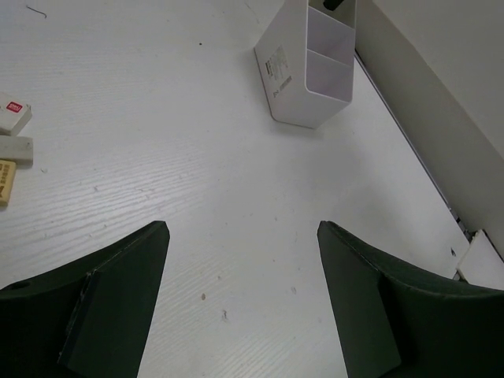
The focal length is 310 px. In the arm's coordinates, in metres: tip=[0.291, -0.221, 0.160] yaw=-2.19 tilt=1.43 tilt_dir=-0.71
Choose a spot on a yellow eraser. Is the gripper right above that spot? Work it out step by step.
Yellow eraser: pixel (8, 167)
Spot straight below the gripper: (154, 288)
Error right in the image ≈ -0.126 m
Error up in the image ≈ 0.071 m
Image right, in the arm's axes = (cos(yaw), sin(yaw)) = (cos(-2.19), sin(-2.19)) = (-0.580, -0.814)
Image up, in the arm's axes = (-sin(yaw), cos(yaw)) = (0.814, -0.580)
Move = error right × image right + error up × image up = -0.126 × (-0.580, -0.814) + 0.071 × (0.814, -0.580) = (0.131, 0.061) m
Target = tip + move = (0.291, -0.221) + (0.131, 0.061) = (0.422, -0.160) m
Distance to move = √(0.131² + 0.061²) = 0.145 m
Lined up (within 0.02 m)? 0.145 ≥ 0.02, so no
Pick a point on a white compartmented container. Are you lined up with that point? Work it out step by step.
White compartmented container: pixel (305, 49)
Spot straight below the gripper: (154, 288)
Error right in the image ≈ 0.115 m
Error up in the image ≈ 0.286 m
Image right, in the arm's axes = (cos(yaw), sin(yaw)) = (cos(-2.19), sin(-2.19)) = (-0.580, -0.814)
Image up, in the arm's axes = (-sin(yaw), cos(yaw)) = (0.814, -0.580)
Move = error right × image right + error up × image up = 0.115 × (-0.580, -0.814) + 0.286 × (0.814, -0.580) = (0.166, -0.259) m
Target = tip + move = (0.291, -0.221) + (0.166, -0.259) = (0.457, -0.480) m
Distance to move = √(0.166² + (-0.259)²) = 0.308 m
Lined up (within 0.02 m)? 0.308 ≥ 0.02, so no
